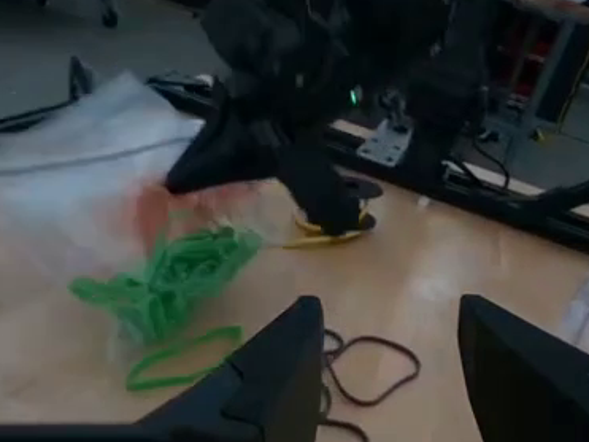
The estimated depth of the spot at pixel (316, 7) from the camera is 0.28 m.
Comparing the spot at pixel (421, 279) with the spot at pixel (29, 267), the object at greater depth is the spot at pixel (421, 279).
From the viewpoint of this photo, the spot at pixel (451, 372) is 0.35 m away.
A straight line from the spot at pixel (421, 279) to the spot at pixel (224, 88) would be 0.24 m long.
The vector from the spot at pixel (161, 307) to the spot at pixel (278, 350) has a length of 0.25 m.
